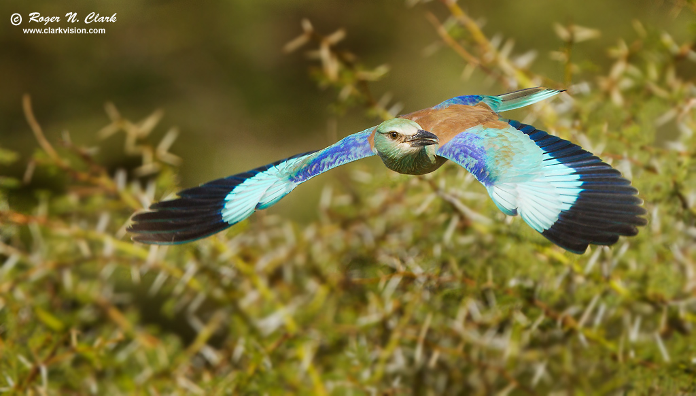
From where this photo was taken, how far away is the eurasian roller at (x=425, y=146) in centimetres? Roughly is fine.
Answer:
88
